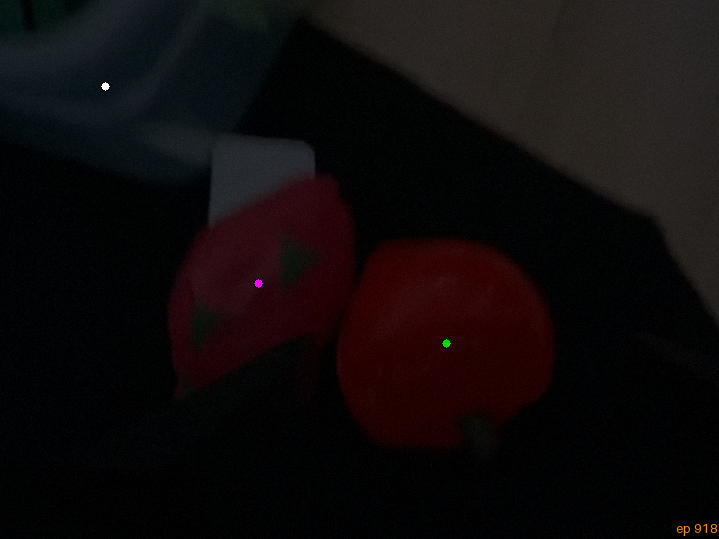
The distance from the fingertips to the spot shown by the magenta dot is 2.3 inches.
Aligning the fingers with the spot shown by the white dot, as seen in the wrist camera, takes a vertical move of 2.3 inches up.
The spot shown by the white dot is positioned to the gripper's left.
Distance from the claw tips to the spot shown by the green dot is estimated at 0.4 inches.
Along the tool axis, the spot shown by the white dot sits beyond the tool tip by 1.3 inches.
